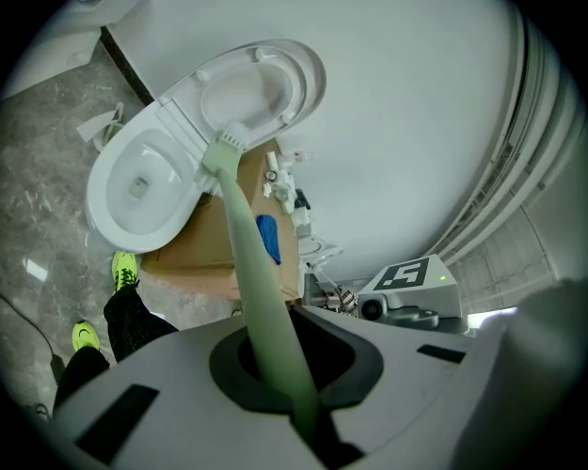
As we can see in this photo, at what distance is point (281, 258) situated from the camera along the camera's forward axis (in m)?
0.68

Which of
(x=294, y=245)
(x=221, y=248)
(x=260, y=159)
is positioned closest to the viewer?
(x=221, y=248)

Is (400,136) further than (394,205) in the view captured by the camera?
No

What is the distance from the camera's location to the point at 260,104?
18.01 inches

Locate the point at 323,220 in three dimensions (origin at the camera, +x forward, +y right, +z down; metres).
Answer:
(1.386, 0.289, -0.144)

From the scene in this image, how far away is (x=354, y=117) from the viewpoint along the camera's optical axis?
0.62 m

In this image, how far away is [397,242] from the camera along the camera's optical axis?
5.819 feet

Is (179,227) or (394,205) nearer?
(179,227)

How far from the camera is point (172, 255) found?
17.91 inches

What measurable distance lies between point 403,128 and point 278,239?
100.7cm

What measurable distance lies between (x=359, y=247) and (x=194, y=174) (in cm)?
195.2

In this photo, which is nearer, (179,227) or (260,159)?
(179,227)

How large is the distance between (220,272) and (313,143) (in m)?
0.84

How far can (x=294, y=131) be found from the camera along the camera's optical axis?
0.71 m

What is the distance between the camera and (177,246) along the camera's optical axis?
0.46 m

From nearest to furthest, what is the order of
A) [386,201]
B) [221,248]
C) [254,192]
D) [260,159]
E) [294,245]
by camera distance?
[221,248] < [254,192] < [260,159] < [294,245] < [386,201]

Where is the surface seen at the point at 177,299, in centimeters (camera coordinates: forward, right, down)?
(68.3, -71.3, 39.6)

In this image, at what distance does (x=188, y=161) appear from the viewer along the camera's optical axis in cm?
46.9

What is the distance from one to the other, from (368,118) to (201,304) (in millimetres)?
1591

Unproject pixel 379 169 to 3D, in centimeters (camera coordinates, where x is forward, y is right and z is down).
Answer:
(90.2, 63.0, -48.1)

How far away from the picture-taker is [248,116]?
0.49m

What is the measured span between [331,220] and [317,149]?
2.417 ft

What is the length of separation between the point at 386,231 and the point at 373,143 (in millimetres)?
1160
